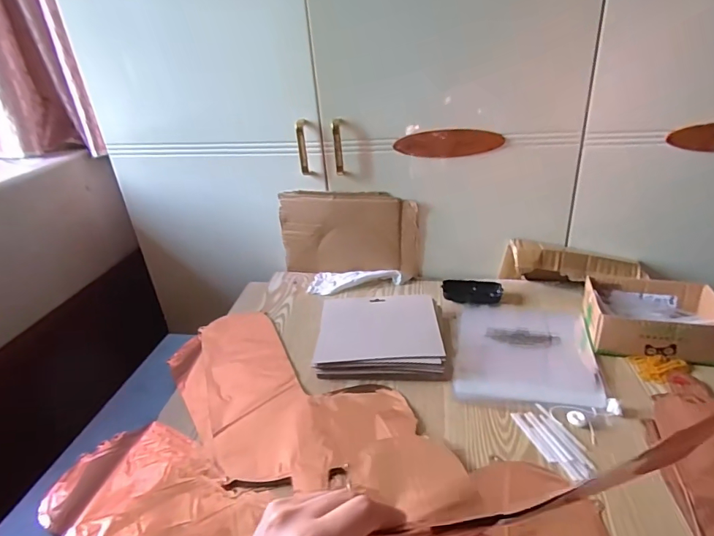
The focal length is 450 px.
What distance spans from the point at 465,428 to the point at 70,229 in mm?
1005

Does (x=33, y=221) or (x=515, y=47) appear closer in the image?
(x=515, y=47)

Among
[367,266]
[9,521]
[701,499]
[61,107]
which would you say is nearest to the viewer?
[701,499]

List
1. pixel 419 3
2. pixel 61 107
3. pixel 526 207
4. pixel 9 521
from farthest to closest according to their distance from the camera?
pixel 61 107
pixel 526 207
pixel 419 3
pixel 9 521

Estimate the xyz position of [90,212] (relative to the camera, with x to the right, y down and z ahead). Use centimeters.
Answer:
(-65.8, -13.9, 113.4)

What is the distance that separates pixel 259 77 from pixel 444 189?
589 millimetres

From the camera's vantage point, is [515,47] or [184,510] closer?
[184,510]

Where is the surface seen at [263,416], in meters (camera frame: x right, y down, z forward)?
(-0.129, 0.207, 0.632)

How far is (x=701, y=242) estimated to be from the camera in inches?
35.12

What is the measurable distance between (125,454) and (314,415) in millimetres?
257

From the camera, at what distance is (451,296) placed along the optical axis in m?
0.832

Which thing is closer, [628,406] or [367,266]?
[628,406]

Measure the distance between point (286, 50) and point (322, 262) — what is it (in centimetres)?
56.4

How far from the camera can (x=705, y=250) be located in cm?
89.5

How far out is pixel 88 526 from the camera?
0.514 meters

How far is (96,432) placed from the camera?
2.206ft

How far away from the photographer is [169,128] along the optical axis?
41.84 inches

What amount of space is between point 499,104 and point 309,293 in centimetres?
50.7

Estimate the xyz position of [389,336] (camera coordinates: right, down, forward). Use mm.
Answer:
(55, 109, 719)

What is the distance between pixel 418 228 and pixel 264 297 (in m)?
0.342

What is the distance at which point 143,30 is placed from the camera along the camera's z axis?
990 mm

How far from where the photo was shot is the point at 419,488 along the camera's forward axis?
50.7 cm

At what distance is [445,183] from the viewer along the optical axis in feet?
2.776
